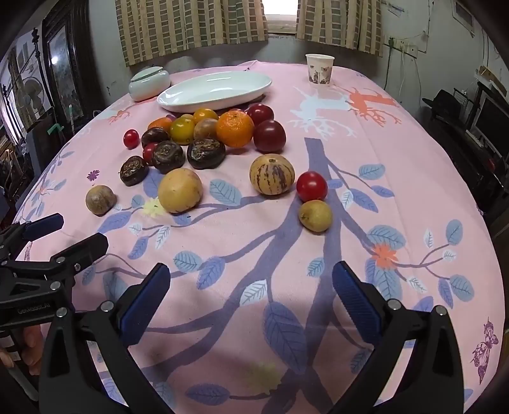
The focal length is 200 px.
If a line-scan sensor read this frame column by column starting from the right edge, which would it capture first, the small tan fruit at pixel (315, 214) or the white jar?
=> the small tan fruit
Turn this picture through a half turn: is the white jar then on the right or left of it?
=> right
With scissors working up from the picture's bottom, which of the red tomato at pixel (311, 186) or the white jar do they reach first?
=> the red tomato
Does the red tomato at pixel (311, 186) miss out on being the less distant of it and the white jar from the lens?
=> no
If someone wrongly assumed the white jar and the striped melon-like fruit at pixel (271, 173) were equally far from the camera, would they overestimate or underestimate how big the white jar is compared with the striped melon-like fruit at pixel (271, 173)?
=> underestimate
